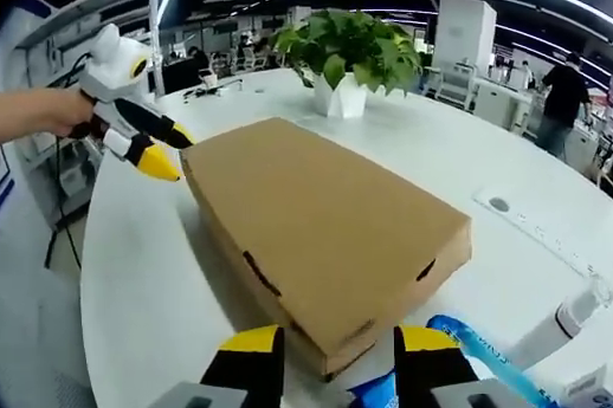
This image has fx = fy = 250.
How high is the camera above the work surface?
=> 20.5 centimetres.
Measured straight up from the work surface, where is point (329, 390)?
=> 0.0 centimetres.
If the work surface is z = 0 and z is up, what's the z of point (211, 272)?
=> 0.0 centimetres.
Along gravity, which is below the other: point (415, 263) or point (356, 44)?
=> Point (415, 263).
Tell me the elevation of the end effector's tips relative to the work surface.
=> 8.1 centimetres.
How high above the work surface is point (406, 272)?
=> 9.3 centimetres.
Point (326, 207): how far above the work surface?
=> 9.6 centimetres.
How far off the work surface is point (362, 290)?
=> 9.4 centimetres.
